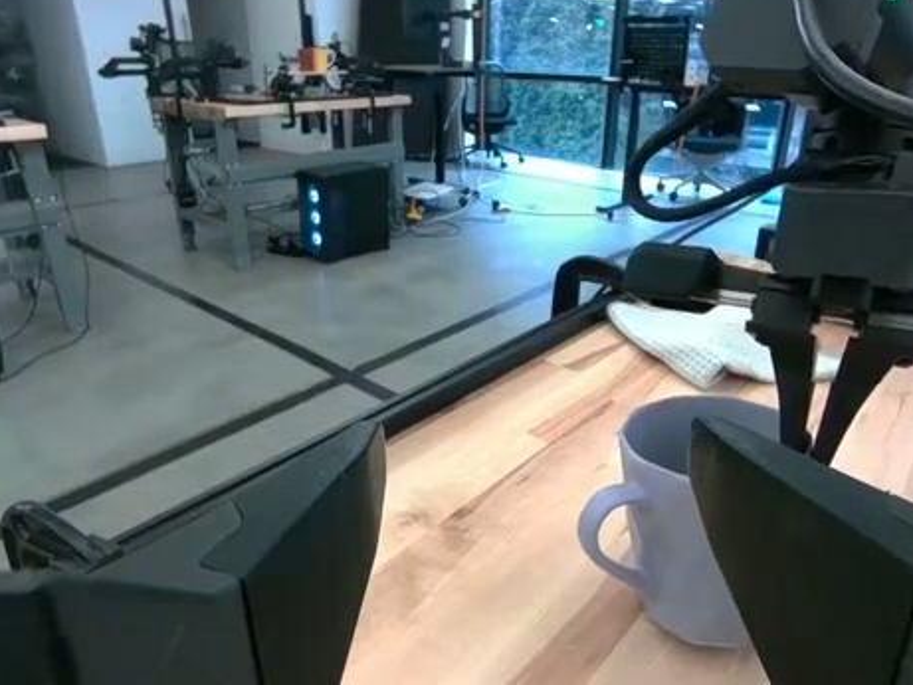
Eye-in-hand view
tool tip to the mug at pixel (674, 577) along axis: 14.5 centimetres
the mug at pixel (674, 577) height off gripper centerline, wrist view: down by 15.2 centimetres
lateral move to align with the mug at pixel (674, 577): right by 8.2 centimetres
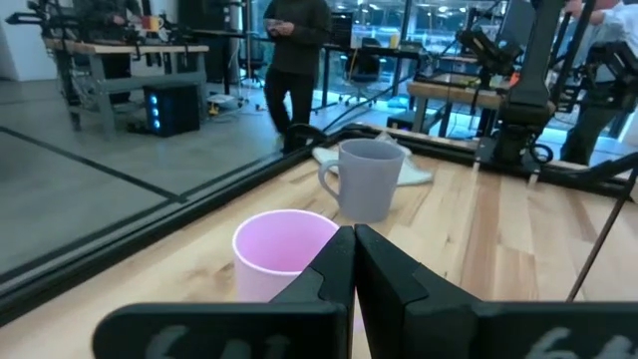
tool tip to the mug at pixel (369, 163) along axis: 29.2 centimetres
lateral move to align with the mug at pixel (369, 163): right by 4.7 centimetres
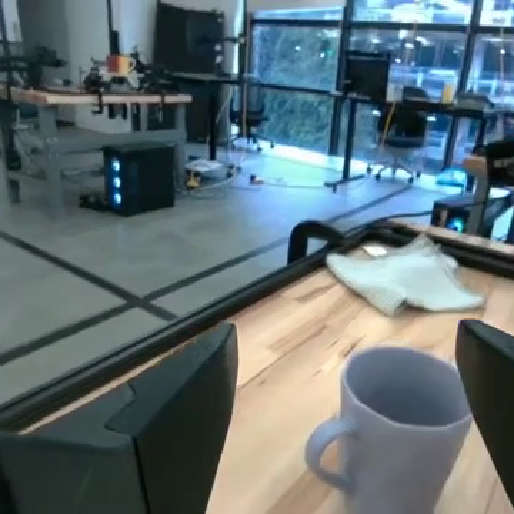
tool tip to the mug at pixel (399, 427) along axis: 12.4 centimetres
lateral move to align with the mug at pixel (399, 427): right by 4.5 centimetres
